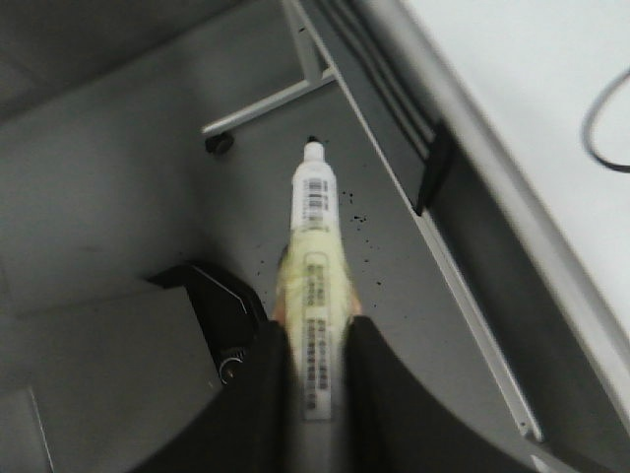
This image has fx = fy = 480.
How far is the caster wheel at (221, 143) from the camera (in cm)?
116.6
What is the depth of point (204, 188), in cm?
113.2
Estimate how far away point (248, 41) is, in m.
1.181
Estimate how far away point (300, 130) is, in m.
1.132
